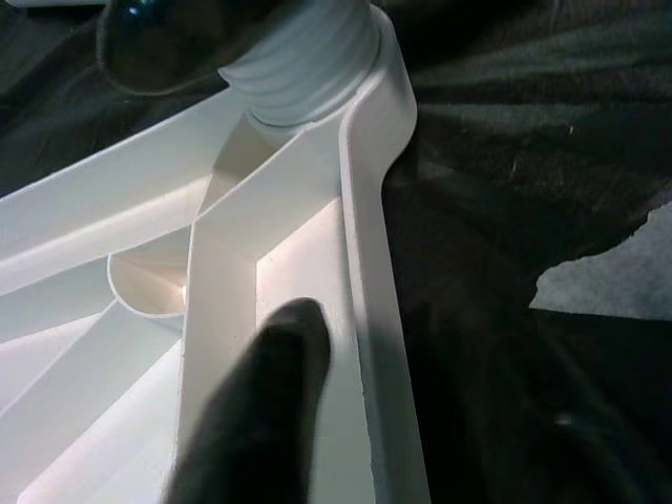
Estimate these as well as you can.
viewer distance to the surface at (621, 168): 11.9 cm
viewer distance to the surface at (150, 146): 19.0 cm
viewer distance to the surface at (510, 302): 11.6 cm
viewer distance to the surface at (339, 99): 11.6 cm
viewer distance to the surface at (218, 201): 13.8 cm
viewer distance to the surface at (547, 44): 14.1 cm
